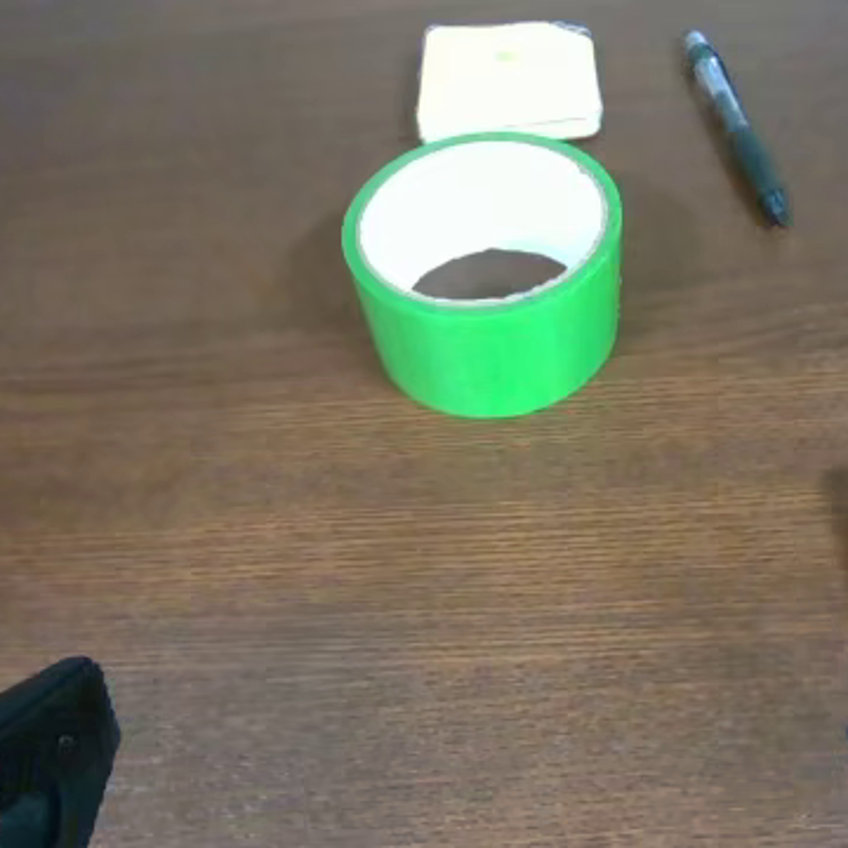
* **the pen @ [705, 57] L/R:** Right.
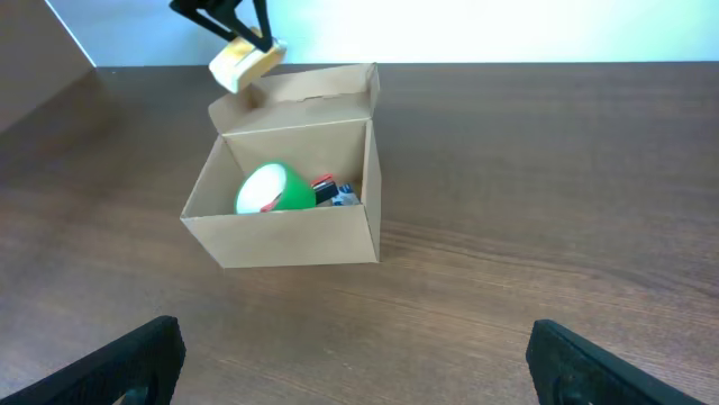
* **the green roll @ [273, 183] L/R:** Left.
